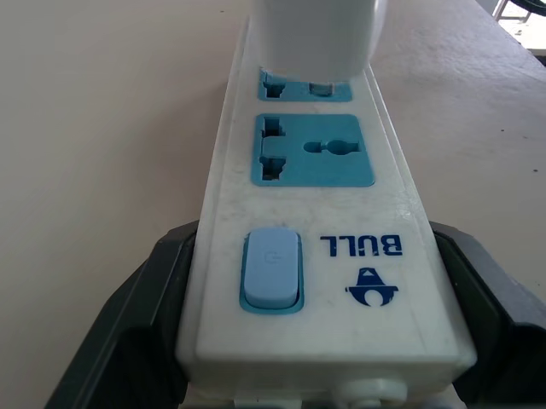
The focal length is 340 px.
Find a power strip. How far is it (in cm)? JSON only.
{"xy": [378, 331], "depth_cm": 6.5}
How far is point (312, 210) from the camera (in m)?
0.084
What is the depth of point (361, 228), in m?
0.080
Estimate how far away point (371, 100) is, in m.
0.116
